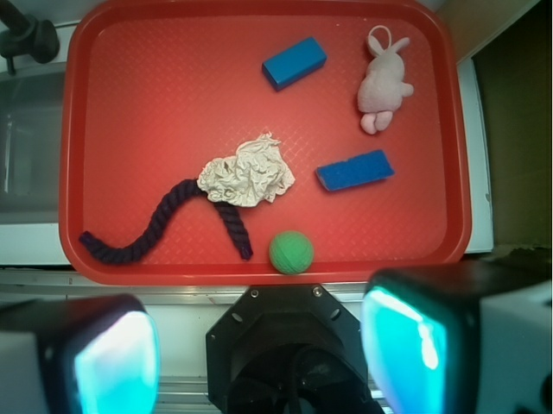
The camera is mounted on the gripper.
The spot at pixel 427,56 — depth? around 30.0 centimeters
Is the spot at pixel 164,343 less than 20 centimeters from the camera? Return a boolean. false
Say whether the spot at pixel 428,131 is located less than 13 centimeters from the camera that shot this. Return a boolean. false
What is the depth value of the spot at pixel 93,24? around 28.6 centimeters
